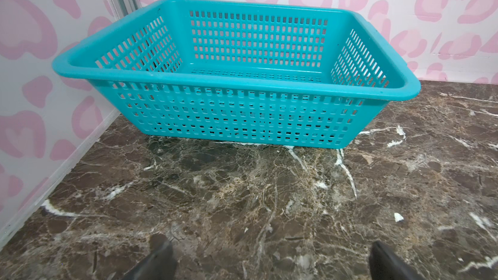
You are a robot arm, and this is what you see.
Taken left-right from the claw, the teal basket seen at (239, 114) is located 3.0 cm left.
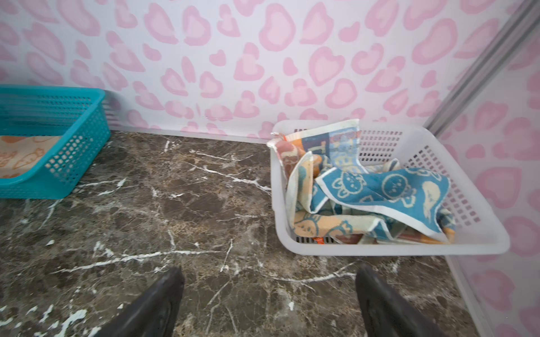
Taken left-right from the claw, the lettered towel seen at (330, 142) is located 14.2 cm right.
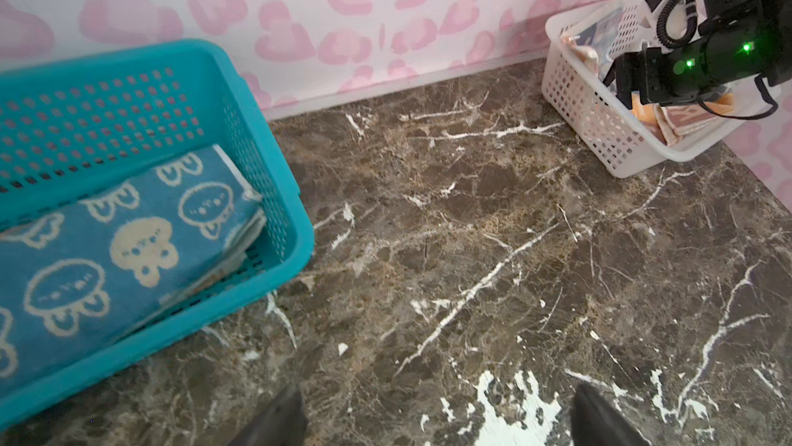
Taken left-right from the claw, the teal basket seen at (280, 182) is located 12.6 cm left.
